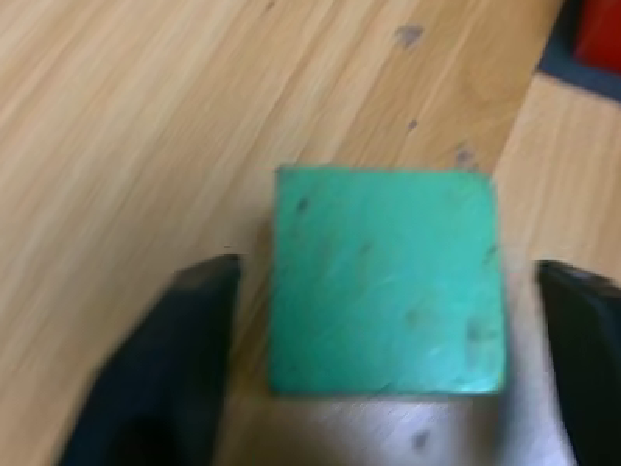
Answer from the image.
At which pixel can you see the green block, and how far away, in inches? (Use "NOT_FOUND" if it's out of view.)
(388,281), 4 inches
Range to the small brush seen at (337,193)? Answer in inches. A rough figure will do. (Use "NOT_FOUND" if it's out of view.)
NOT_FOUND
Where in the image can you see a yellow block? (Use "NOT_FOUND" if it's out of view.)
NOT_FOUND
